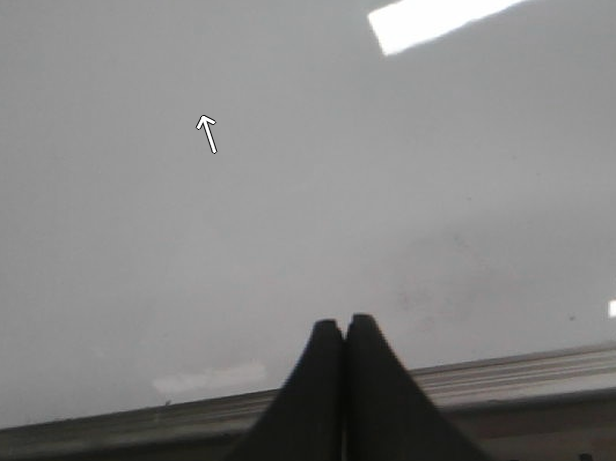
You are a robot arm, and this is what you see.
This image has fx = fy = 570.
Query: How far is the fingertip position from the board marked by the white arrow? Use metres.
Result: 0.234 metres
